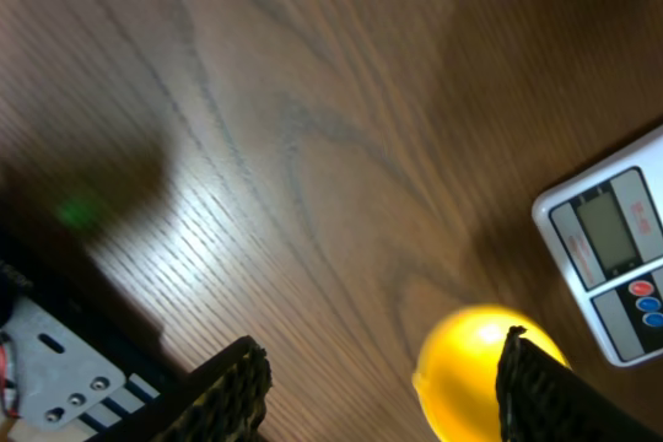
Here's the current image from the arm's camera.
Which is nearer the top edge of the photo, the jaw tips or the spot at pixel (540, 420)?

The jaw tips are nearer the top of the photo than the spot at pixel (540, 420).

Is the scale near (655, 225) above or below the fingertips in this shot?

The scale near (655, 225) appears above the fingertips in the shot.

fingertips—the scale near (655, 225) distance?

I estimate 0.215 m.

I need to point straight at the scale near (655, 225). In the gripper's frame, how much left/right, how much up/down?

The alignment correction needed for the scale near (655, 225) in the end effector's frame is 0.161 m to the right and 0.033 m down.

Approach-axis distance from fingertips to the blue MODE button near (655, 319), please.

About 0.137 m.

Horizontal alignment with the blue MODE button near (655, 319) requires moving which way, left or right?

Going by the photo, right.

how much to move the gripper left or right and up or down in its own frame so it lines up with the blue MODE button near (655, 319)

Move the gripper 0.181 m to the right and 0.103 m down.

